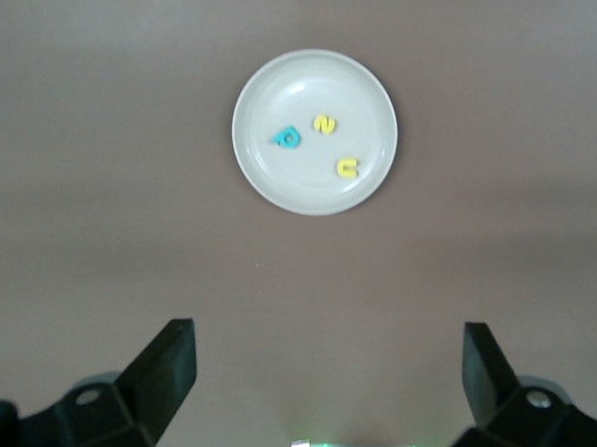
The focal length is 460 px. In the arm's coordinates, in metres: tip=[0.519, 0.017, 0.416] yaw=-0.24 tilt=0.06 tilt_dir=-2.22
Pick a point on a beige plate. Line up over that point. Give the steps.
Beige plate: at (314, 132)
Spot straight below the gripper: (359, 156)
Offset right in the picture ≈ -0.056 m
Offset up in the picture ≈ 0.031 m
Picture right, in the arm's axes = (cos(yaw), sin(yaw)) = (cos(-0.24), sin(-0.24)) = (0.971, -0.238)
Picture up, in the arm's axes = (-sin(yaw), cos(yaw)) = (0.238, 0.971)
Move = offset right * picture right + offset up * picture up = -0.056 * (0.971, -0.238) + 0.031 * (0.238, 0.971) = (-0.047, 0.043) m
Target = tip + move = (0.519, 0.017) + (-0.047, 0.043) = (0.472, 0.060) m
Length of the move = sqrt((-0.047)^2 + 0.043^2) = 0.064 m
Lined up to begin with (within 0.02 m)? 0.064 >= 0.02, so no
